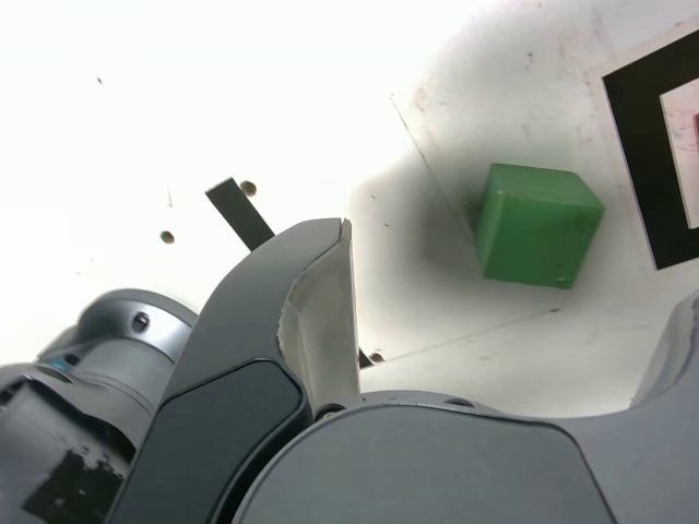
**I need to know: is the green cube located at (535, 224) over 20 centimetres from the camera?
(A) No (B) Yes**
(A) No

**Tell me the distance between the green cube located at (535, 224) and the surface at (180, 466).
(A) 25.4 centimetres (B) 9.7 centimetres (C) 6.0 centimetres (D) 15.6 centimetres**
(D) 15.6 centimetres

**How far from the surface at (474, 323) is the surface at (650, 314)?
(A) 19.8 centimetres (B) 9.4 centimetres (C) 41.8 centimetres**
(B) 9.4 centimetres

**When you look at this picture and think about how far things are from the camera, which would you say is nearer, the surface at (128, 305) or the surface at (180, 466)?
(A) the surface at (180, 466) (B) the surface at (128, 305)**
(A) the surface at (180, 466)

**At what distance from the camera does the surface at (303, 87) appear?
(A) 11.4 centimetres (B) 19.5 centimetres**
(B) 19.5 centimetres

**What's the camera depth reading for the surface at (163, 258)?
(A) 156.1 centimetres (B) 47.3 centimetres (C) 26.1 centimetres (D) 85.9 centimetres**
(C) 26.1 centimetres

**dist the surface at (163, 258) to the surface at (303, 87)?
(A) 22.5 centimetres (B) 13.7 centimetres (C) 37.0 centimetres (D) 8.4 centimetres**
(B) 13.7 centimetres

